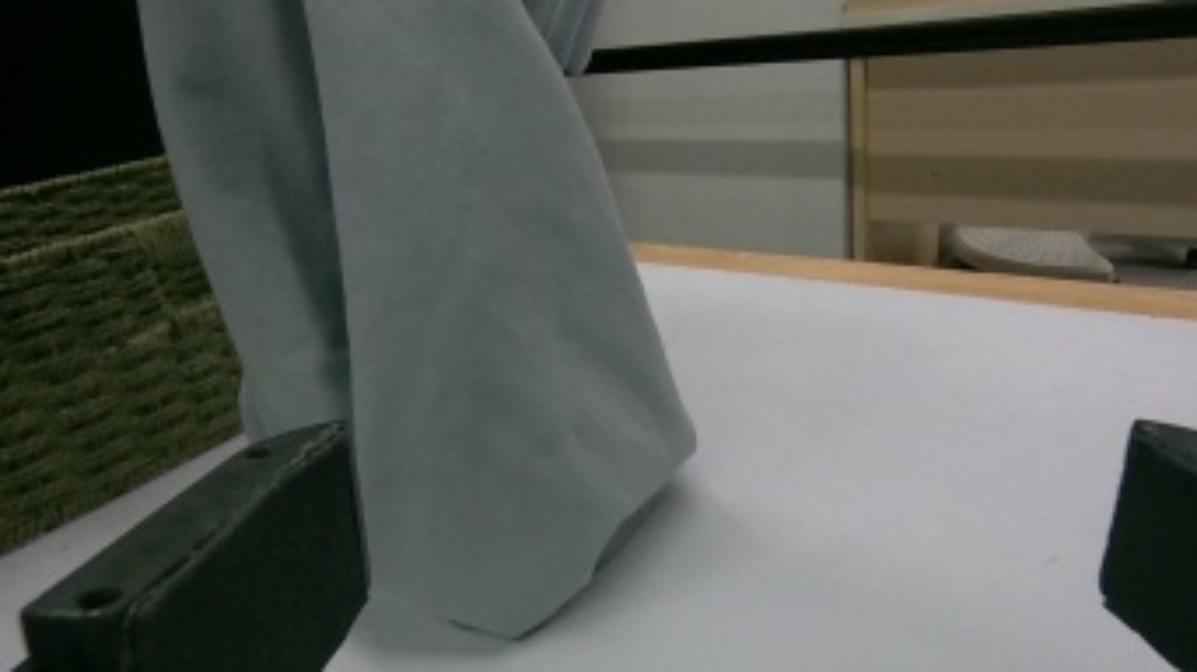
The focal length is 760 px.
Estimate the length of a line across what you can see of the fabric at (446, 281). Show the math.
True size ≈ 13.1 cm
Endpoints: (229, 326), (624, 245)
Apparent size = sqrt((624 - 229)^2 + (326 - 245)^2) = 403 px
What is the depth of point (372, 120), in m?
0.219
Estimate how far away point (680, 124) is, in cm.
168.9
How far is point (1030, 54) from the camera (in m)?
1.278
